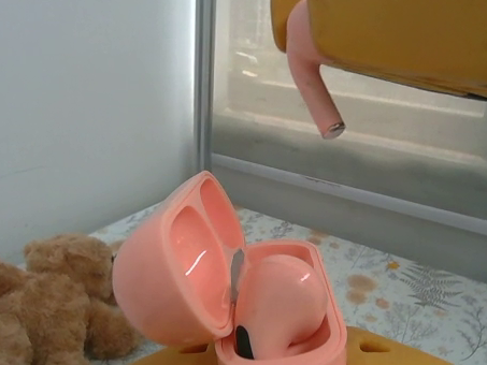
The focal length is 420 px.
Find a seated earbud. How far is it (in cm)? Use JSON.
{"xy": [281, 305], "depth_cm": 6.7}
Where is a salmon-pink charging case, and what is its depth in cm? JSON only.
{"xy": [178, 267], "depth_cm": 6.0}
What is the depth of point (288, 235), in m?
0.794
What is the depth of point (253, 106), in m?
0.942
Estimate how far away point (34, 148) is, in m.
0.656
